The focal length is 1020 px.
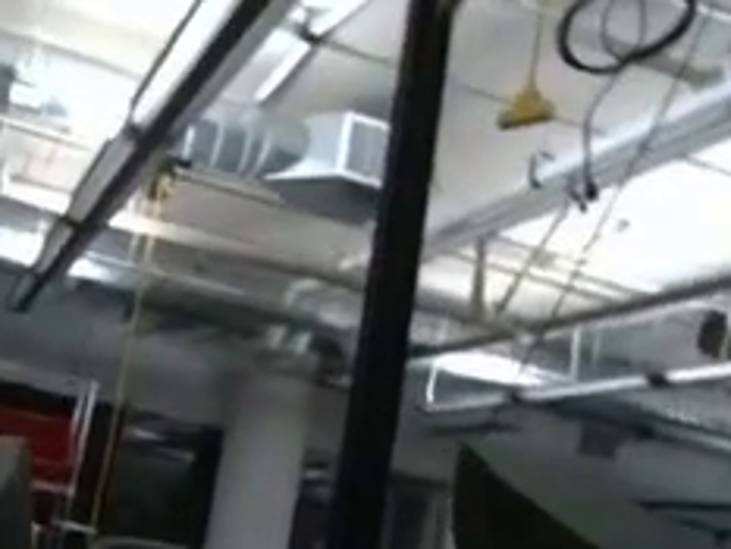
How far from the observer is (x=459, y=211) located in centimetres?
440.7

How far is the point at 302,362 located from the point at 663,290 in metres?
1.71

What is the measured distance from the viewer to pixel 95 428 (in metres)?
4.56

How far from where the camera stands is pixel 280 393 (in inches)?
201.05

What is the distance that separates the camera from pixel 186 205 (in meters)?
4.75

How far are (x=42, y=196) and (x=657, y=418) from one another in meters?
3.25

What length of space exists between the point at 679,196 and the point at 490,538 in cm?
430.7

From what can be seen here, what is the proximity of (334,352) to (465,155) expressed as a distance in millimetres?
1583

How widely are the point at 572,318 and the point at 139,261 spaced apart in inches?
81.62

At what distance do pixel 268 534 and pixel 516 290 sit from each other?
166.5 cm

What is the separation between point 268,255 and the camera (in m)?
4.87

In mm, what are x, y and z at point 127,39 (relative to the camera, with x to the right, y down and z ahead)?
(-800, -790, 3351)

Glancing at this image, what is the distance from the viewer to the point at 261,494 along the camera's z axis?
4836 mm

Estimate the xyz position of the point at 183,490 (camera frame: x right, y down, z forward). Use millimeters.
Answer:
(-854, 1013, 4667)

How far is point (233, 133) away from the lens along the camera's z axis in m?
3.90

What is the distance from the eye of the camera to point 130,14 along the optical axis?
10.532ft

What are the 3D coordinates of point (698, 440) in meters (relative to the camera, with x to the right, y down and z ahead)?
(1.638, 0.847, 5.512)

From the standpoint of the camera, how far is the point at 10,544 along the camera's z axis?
3.42 inches
